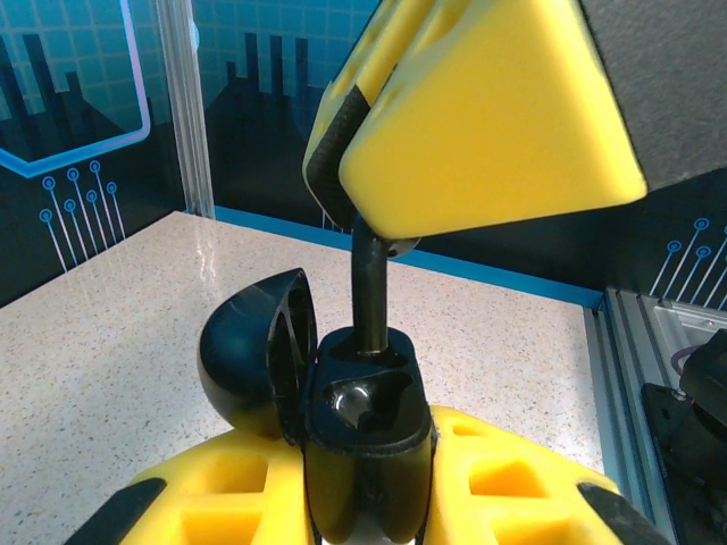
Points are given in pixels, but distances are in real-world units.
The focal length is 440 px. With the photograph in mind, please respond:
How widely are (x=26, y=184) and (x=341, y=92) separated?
0.623m

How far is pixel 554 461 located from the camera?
69 mm

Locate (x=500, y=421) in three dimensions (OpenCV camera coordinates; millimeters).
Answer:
(139, 153, 449)

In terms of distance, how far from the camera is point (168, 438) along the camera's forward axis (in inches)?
15.96

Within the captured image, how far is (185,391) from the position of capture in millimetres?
454

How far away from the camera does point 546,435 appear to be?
436 millimetres

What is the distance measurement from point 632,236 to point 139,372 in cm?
66.6

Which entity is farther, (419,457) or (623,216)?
(623,216)

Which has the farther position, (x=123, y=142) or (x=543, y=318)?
(x=123, y=142)

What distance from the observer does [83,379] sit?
457mm

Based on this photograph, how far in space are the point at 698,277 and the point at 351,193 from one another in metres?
0.736

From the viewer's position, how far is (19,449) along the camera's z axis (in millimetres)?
386

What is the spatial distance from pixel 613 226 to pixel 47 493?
72.1 centimetres

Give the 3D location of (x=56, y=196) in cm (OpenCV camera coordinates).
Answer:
(-41.4, -10.1, 58.9)

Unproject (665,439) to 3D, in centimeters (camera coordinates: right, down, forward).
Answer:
(29.5, 16.4, 42.7)

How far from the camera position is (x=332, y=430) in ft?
0.221

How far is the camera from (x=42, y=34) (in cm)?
52.7

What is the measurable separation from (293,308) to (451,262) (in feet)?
2.175

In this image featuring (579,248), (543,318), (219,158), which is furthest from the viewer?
(219,158)

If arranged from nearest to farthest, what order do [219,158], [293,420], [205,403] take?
[293,420], [205,403], [219,158]

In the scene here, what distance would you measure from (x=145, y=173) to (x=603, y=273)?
74.7cm

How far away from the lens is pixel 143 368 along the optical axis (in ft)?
1.563

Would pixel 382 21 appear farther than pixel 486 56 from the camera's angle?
Yes
